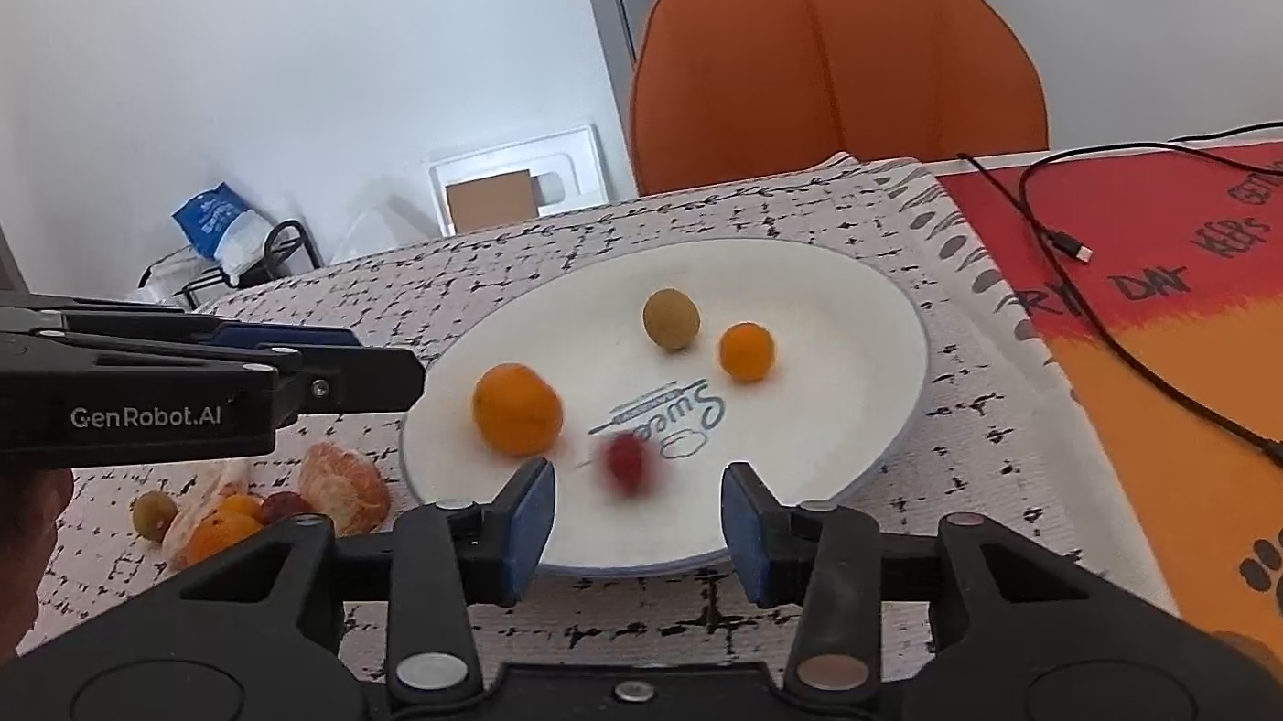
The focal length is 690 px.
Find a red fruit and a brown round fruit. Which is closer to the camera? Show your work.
Red fruit: pixel (627, 452), depth ~ 26.3 cm
Brown round fruit: pixel (673, 320), depth ~ 30.7 cm
Depths: 26.3 < 30.7
Closer: red fruit
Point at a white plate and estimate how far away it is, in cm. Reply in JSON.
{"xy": [841, 394], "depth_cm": 25.5}
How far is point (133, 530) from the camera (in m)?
0.291
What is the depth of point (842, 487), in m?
0.180
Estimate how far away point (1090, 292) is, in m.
0.295
